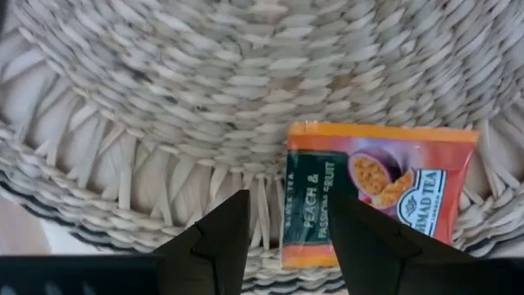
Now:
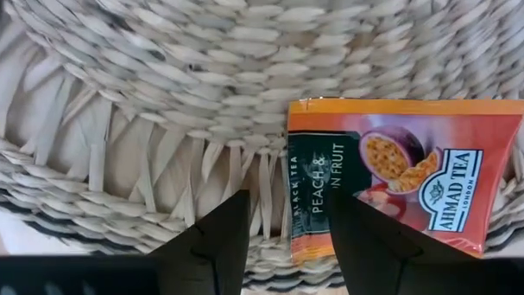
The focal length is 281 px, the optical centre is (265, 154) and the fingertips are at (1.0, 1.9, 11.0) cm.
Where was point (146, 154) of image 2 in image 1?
[164, 179]
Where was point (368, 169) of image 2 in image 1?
[355, 186]
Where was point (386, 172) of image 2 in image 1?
[370, 188]
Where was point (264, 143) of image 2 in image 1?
[261, 169]
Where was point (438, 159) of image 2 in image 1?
[412, 177]
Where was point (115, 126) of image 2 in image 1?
[138, 157]
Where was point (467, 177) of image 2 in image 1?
[435, 193]
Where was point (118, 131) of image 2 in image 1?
[141, 160]
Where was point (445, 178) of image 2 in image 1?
[417, 194]
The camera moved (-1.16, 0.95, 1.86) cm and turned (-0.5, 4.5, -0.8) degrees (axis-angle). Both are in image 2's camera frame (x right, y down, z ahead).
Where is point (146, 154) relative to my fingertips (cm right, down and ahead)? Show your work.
In image 1: (164, 179)
Lens distortion: small
Without the rotation = (164, 179) rotated by (0.5, -4.5, 0.8) degrees = (138, 176)
Parallax in y = 176 − 154 = 22 px
Pixels from centre = 176 − 154 = 22 px
Depth = (focal length × move down − pixels from centre × move ahead) ÷ parallax = (281 × 0.95 − 22 × 1.86) ÷ 22 = (266.95 − 40.92) ÷ 22 = 226.03 ÷ 22 = 10.3 cm
Right of the camera = (x − centre x) × depth ÷ focal length = (146 − 265) × 10.3 ÷ 281 = -4.4 cm
Down from the camera = (y − centre y) × depth ÷ focal length = (154 − 154) × 10.3 ÷ 281 = 0.0 cm
From the fingertips = (right, down, depth) − fingertips = (-4.4, 0.0, 10.3) − (1.0, 1.9, 11.0) = (-5.4, -1.9, -0.7) cm
Would the fingertips close on that exact spot? no
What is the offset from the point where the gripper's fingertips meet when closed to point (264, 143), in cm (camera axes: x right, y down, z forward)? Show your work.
In image 1: (261, 169)
Lens distortion: small
Without the rotation = (261, 169) rotated by (0.5, -4.5, 0.8) degrees = (239, 166)
Parallax in x = 239 − 264 = -25 px
Pixels from centre = 239 − 265 = -26 px
Depth = (focal length × move right − pixels from centre × move ahead) ÷ parallax = (281 × (-1.16) − (-26) × 1.86) ÷ (-25) = (-325.96 − (-48.36)) ÷ (-25) = -277.6 ÷ (-25) = 11.1 cm
Right of the camera = (x − centre x) × depth ÷ focal length = (264 − 265) × 11.1 ÷ 281 = 0.0 cm
Down from the camera = (y − centre y) × depth ÷ focal length = (143 − 154) × 11.1 ÷ 281 = -0.4 cm
From the fingertips = (right, down, depth) − fingertips = (0.0, -0.4, 11.1) − (1.0, 1.9, 11.0) = (-1.0, -2.3, 0.1) cm
Would the fingertips close on that exact spot? no
